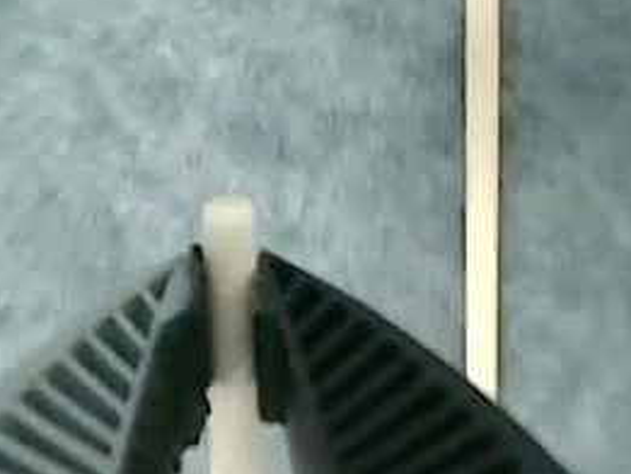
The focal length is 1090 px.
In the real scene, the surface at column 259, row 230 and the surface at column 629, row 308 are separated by 70 mm, point to point.
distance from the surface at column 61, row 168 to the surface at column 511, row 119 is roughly 81 mm
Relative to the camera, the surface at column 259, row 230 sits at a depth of 199 mm.
